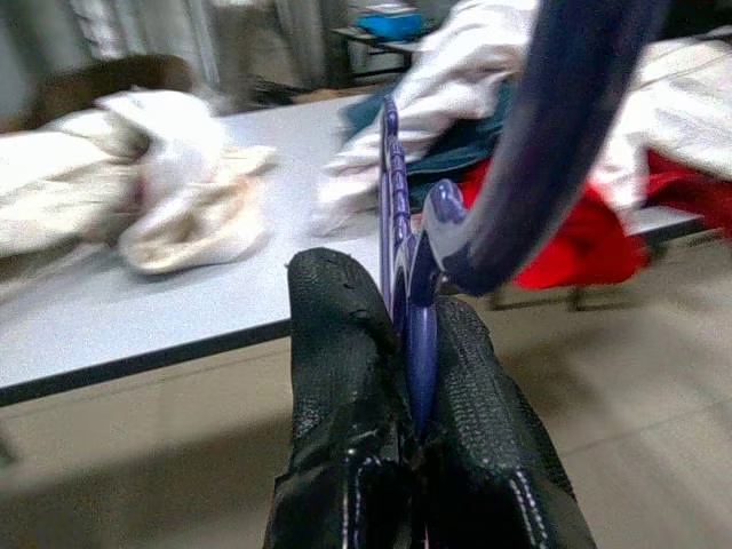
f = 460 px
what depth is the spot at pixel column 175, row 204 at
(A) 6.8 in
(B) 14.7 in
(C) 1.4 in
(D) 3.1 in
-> B
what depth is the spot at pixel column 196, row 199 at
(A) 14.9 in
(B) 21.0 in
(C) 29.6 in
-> A
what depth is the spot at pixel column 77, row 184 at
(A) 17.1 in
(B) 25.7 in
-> A
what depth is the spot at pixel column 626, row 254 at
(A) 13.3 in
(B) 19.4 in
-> A
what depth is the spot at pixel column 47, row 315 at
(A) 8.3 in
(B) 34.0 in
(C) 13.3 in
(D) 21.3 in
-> C
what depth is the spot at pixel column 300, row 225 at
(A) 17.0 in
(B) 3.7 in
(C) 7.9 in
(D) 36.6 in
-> A
